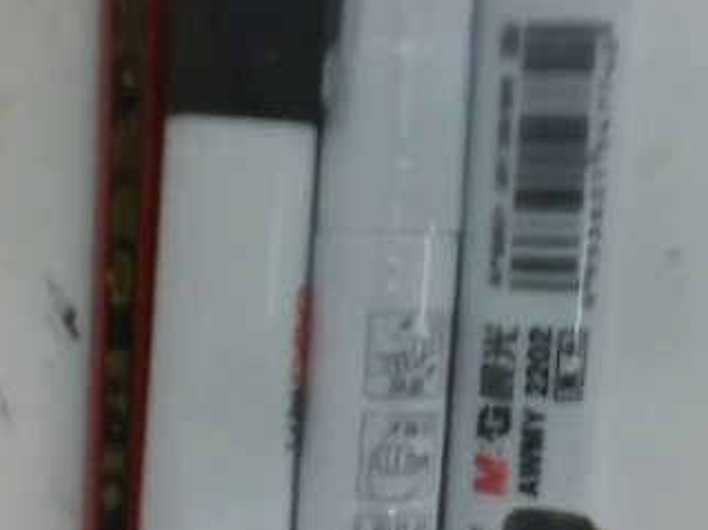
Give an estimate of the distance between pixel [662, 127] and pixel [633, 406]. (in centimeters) ~3.0 cm
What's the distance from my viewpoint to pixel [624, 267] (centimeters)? ~14.4 cm
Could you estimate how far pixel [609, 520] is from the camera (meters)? ~0.147 m
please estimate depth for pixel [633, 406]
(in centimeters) ~14.6 cm
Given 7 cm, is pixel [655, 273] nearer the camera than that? No
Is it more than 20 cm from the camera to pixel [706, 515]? No
